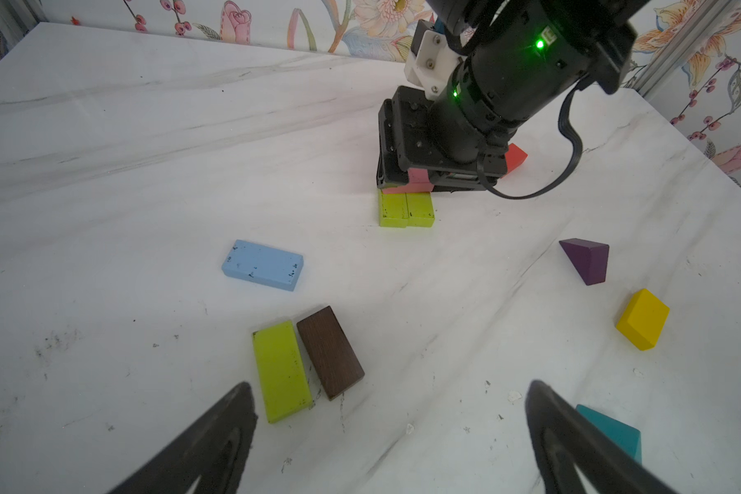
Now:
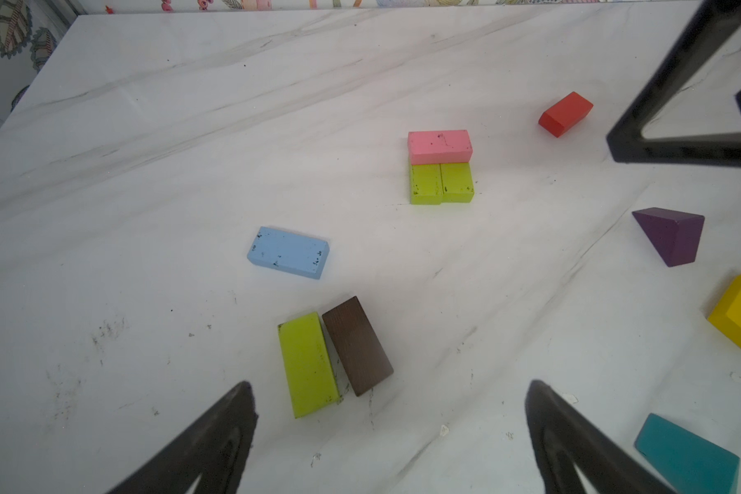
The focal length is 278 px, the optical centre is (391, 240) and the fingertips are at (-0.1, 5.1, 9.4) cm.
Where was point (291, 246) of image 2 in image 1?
[266, 258]
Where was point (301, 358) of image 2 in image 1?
[276, 364]
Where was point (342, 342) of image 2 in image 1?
[316, 348]
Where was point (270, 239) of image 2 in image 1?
[245, 251]
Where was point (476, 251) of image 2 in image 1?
[436, 269]
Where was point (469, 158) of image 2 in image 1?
[430, 189]
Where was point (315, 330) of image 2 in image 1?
[290, 337]
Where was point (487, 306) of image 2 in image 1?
[446, 316]
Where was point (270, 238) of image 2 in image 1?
[246, 251]
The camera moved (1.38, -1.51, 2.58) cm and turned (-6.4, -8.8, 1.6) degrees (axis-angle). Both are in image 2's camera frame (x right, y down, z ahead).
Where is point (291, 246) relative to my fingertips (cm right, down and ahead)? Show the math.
Same point in image 1: (266, 258)
Lens distortion: small
Corrected for the turn = (266, 258) rotated by (6.4, 8.8, -1.6) degrees = (315, 229)
Shift in x = 315 - 291 = 24 px
Pixels from centre = 315 - 391 = -76 px
Depth = (focal length · move right - pixels from centre · move ahead) / shift = (278 · 1.38 - (-76) · 2.58) / 24 = (383.64 - (-196.08)) / 24 = 579.72 / 24 = 24.2 cm
Right of the camera = (x - centre x) · depth / focal length = (291 - 391) · 24.2 / 278 = -8.7 cm
Down from the camera = (y - centre y) · depth / focal length = (246 - 240) · 24.2 / 278 = 0.5 cm
Offset = (right, down, depth) - fingertips = (-8.7, 0.5, 24.2) - (-0.1, 5.1, 9.4) = (-8.6, -4.6, 14.8) cm
Between the fingers? no
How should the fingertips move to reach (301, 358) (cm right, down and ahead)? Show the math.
Same point in image 1: (276, 364)
Lens distortion: small
Corrected for the turn = (276, 364) rotated by (6.4, 8.8, -1.6) degrees = (330, 326)
Shift in y = 326 - 358 = -32 px
Pixels from centre = 326 - 240 = 86 px
Depth = (focal length · move down - pixels from centre · move ahead) / shift = (278 · (-1.51) - 86 · 2.58) / (-32) = (-419.78 - 221.88) / (-32) = -641.66 / (-32) = 20.1 cm
Right of the camera ≈ -6.5 cm
Down from the camera ≈ 8.0 cm
Offset = (right, down, depth) - fingertips = (-6.5, 8.0, 20.1) - (-0.1, 5.1, 9.4) = (-6.4, 2.9, 10.7) cm
Between the fingers? no
